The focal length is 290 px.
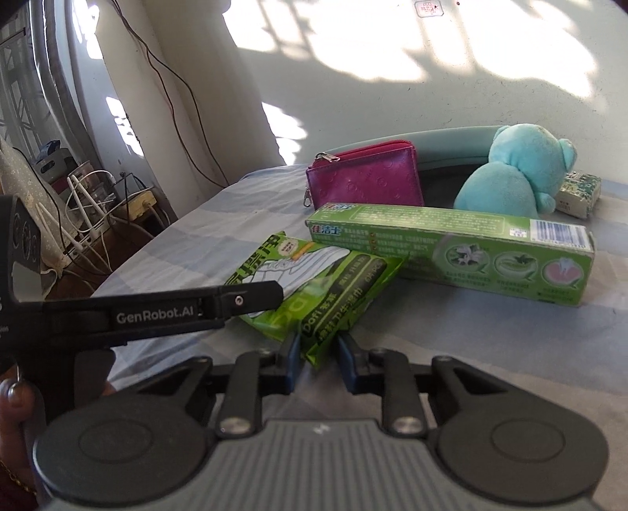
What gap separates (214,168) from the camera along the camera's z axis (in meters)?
0.635

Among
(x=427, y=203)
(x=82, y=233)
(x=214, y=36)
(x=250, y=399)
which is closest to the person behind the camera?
(x=250, y=399)

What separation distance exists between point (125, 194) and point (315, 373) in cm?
55.9

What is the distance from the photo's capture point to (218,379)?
3.32 inches

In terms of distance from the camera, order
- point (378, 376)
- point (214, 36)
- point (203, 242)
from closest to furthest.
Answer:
point (378, 376)
point (203, 242)
point (214, 36)

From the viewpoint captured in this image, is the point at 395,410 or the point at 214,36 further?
the point at 214,36

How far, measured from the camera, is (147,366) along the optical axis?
201mm

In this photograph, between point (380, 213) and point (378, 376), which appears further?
point (380, 213)

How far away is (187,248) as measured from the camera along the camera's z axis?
0.360 meters

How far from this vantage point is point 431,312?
0.167 meters

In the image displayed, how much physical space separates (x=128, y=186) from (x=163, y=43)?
1.140ft

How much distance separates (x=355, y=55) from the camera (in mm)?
325

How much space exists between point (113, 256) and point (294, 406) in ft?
1.946

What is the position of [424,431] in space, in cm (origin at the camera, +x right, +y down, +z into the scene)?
(2.3, 3.5, 5.4)

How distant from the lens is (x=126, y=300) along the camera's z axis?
0.096 meters

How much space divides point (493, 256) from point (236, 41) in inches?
20.73

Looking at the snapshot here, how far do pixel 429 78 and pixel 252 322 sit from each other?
13.87 inches

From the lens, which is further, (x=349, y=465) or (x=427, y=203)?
(x=427, y=203)

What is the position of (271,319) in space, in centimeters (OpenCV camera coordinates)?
(-2.9, 2.8, 16.4)

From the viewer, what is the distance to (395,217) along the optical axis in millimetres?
186

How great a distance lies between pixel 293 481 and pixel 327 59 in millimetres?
463

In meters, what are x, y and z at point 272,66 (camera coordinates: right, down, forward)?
(-0.083, -0.340, 0.397)

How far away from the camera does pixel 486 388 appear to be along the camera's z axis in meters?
0.070
